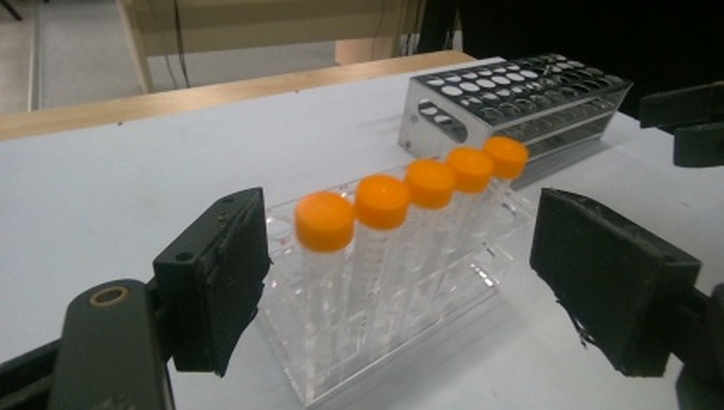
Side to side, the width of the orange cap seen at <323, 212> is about 1.9 centimeters.
